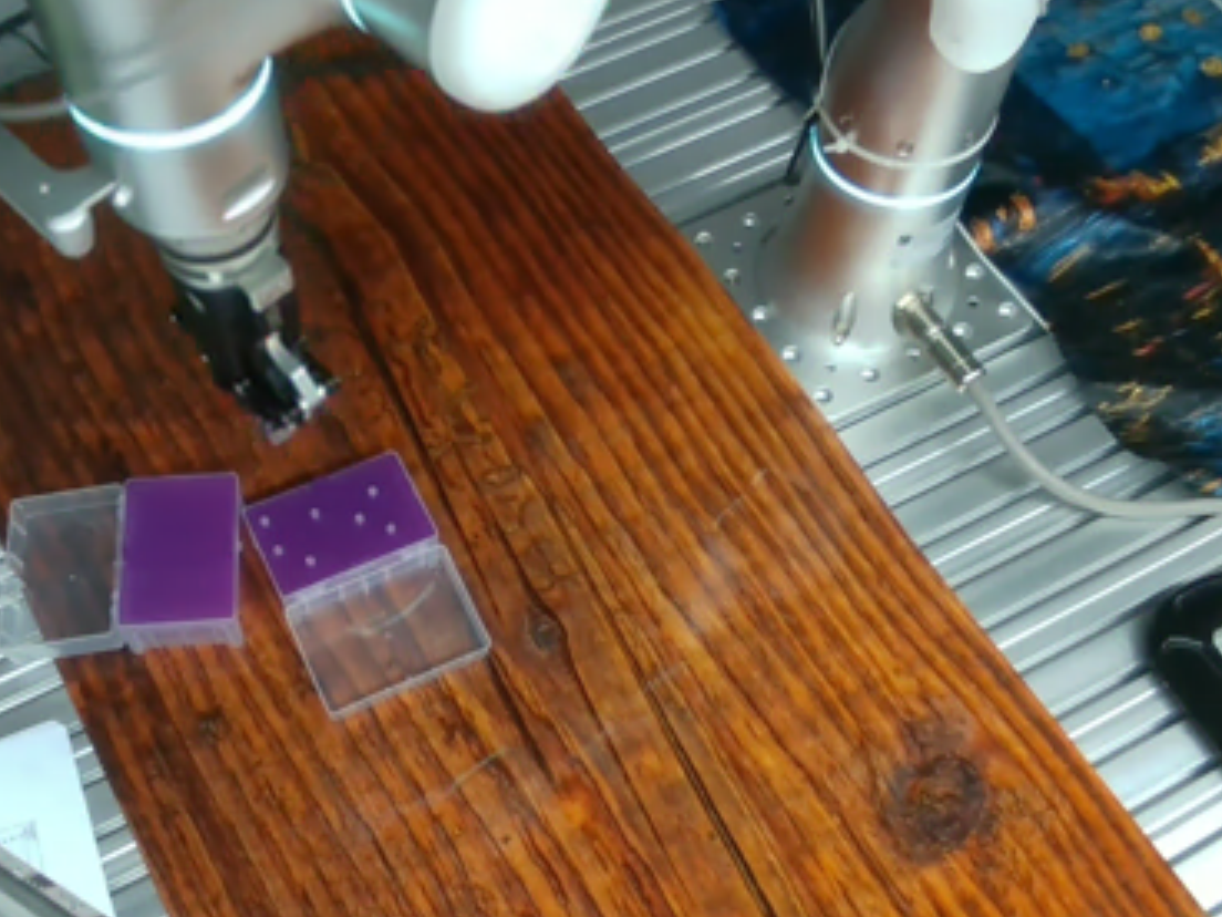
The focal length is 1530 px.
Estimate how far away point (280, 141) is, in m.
0.779
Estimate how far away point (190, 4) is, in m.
0.659
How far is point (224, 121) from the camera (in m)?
0.727
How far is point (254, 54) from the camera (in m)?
0.718
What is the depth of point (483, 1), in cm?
64.0
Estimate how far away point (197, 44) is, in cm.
67.8
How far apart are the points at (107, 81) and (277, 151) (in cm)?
11.2
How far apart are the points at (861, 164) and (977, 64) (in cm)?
11.5
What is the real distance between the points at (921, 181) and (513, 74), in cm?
50.6
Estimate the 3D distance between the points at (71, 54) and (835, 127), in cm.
59.5
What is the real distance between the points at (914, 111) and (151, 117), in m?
0.554
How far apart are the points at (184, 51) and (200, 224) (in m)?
0.112
